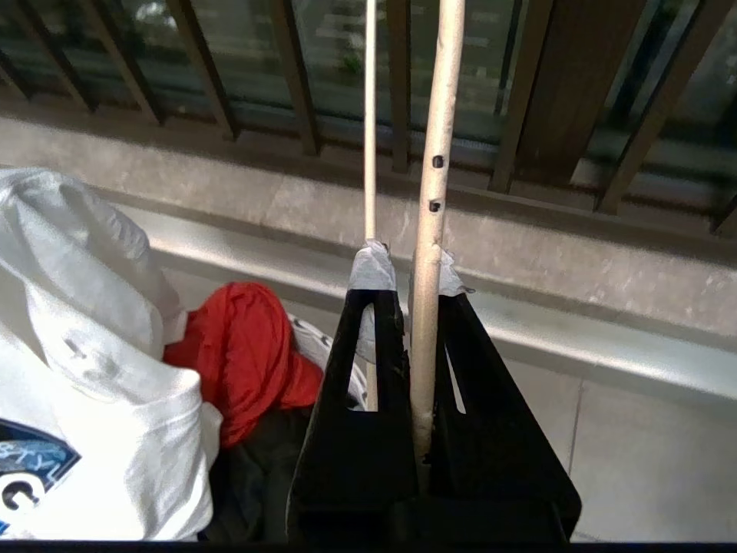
The range from the camera to point column 676, row 72 is 43.9 cm.
From the viewpoint, point column 212, row 449 is farther than point column 125, row 434 by approximately 8.0 cm.
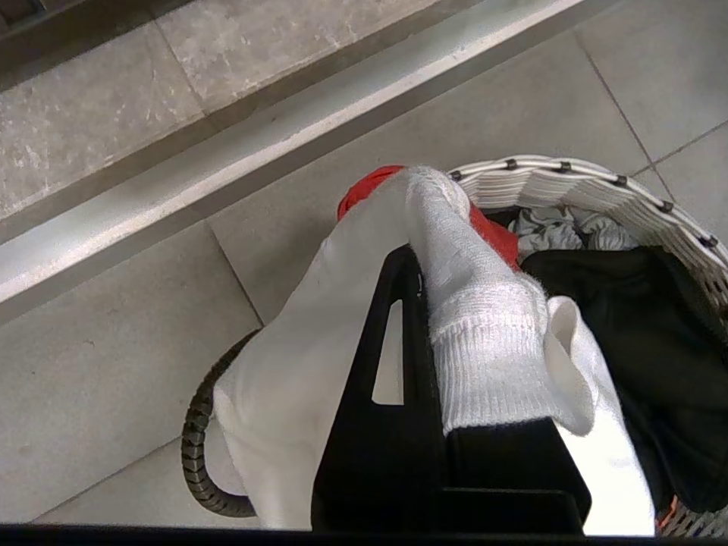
The range from the camera to point column 180, row 258 is 67.2 cm.
From the viewpoint, point column 158, row 458 is farther than point column 558, row 224 by approximately 23.0 cm.
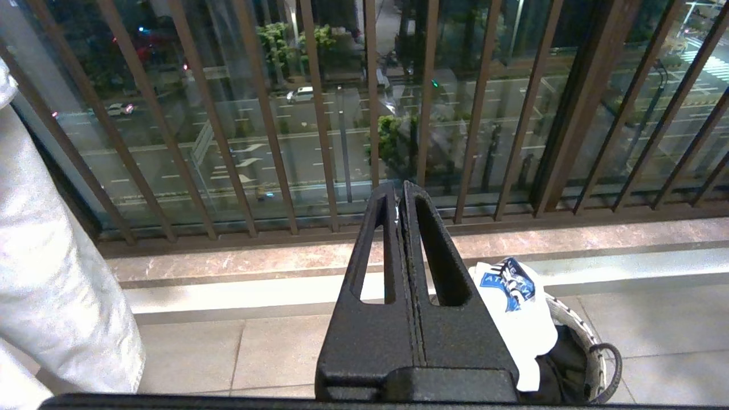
The range from the camera to point column 650, row 282 is 127.8 cm.
From the viewpoint, point column 643, row 174 is farther than point column 203, row 91 by approximately 26.2 cm.
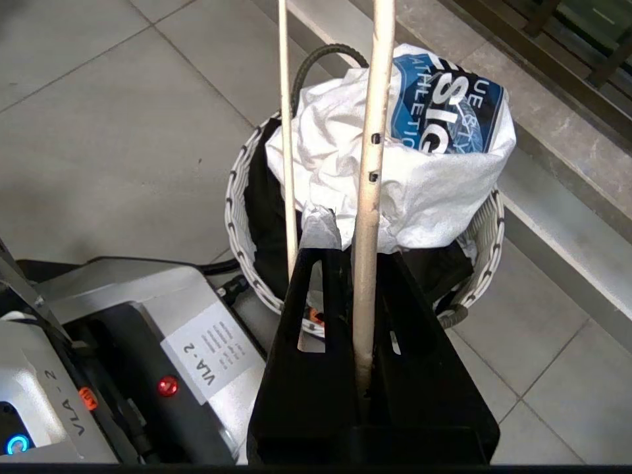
The range from the camera to point column 511, row 161 is 79.0 cm.
From the viewpoint, point column 229, row 61 is farther than point column 236, row 178 by approximately 47.6 cm.
